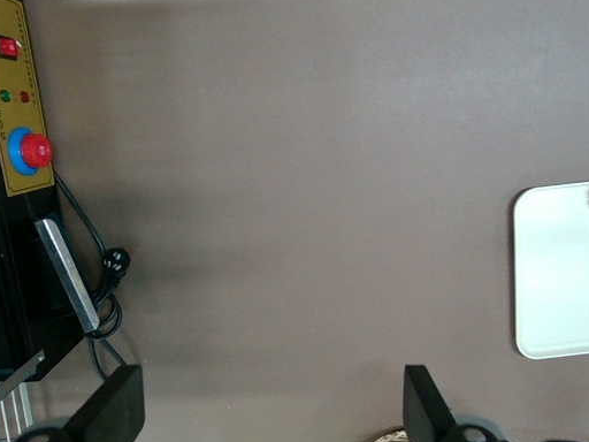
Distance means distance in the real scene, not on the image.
Input: How far is the spot at pixel (497,30) away from the spot at pixel (130,269)?
Output: Somewhere around 58.8 centimetres.
Input: Estimate the real-world distance between the spot at pixel (423,236) and the spot at pixel (107,225).
Output: It comes to 43.7 centimetres.
Input: Please verify whether the lens is less than 130 centimetres from the spot at pixel (423,236). Return a boolean.
Output: True
Input: What's the range from the camera to the spot at pixel (130,269)?
Output: Maybe 63.8 centimetres.
